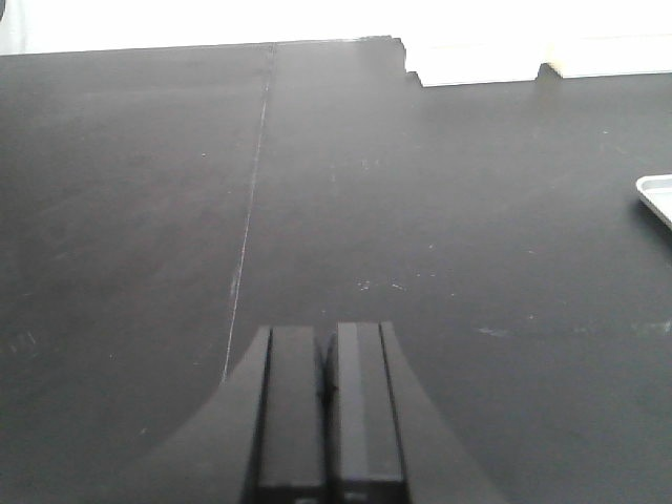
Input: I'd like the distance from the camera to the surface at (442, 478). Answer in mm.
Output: It's roughly 69 millimeters from the lens.
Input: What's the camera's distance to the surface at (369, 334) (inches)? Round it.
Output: Roughly 4 inches from the viewpoint.
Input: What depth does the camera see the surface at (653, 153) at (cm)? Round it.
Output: About 45 centimeters.
